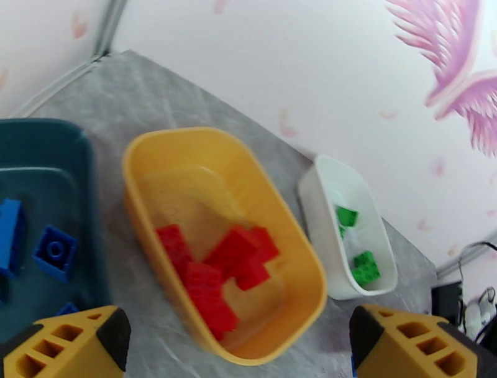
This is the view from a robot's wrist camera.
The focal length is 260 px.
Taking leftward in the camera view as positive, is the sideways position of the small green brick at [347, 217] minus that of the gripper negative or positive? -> negative
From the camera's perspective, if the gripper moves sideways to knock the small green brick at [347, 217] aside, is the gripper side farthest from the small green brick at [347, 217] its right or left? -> left
